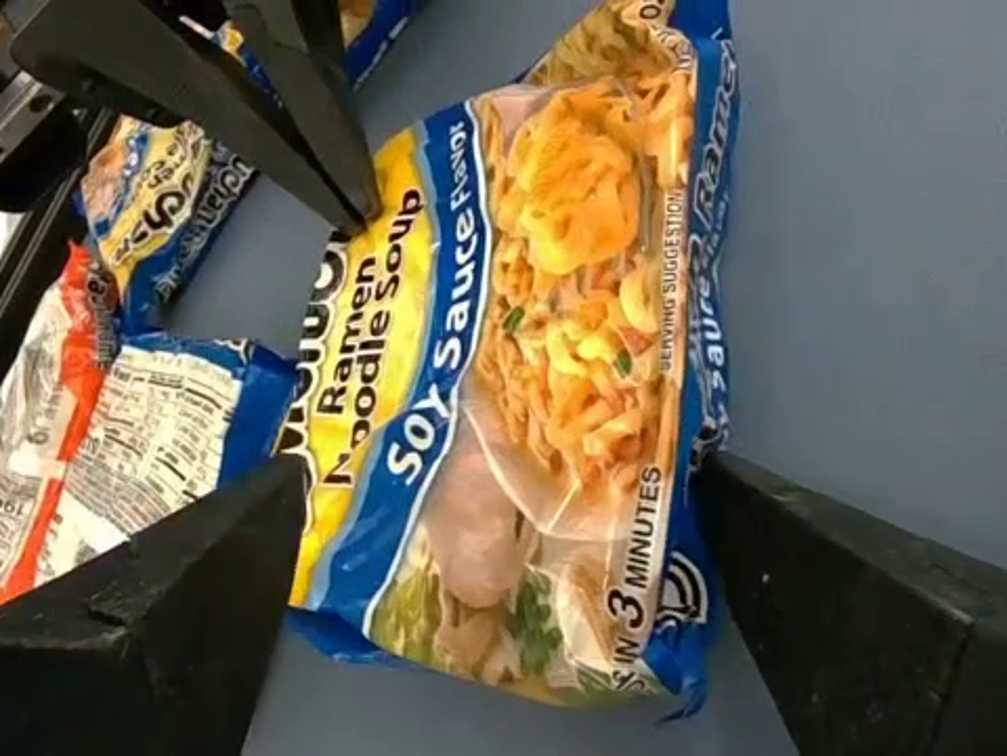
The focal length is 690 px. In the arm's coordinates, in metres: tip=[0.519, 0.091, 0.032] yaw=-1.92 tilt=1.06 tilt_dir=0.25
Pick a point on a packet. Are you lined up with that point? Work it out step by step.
Packet: pixel (506, 423)
Where the gripper would land, going straight down: (534, 494)
Offset right in the image ≈ -0.005 m
Offset up in the image ≈ 0.013 m
Image right, in the arm's axes = (cos(yaw), sin(yaw)) = (cos(-1.92), sin(-1.92)) = (-0.342, -0.940)
Image up, in the arm's axes = (-sin(yaw), cos(yaw)) = (0.940, -0.342)
Move = offset right × image right + offset up × image up = -0.005 × (-0.342, -0.940) + 0.013 × (0.940, -0.342) = (0.014, 0.000) m
Target = tip + move = (0.519, 0.091) + (0.014, 0.000) = (0.533, 0.091) m
Length of the move = √(0.014² + 0.000²) = 0.014 m
Lined up (within 0.02 m)? 0.014 < 0.02, so yes
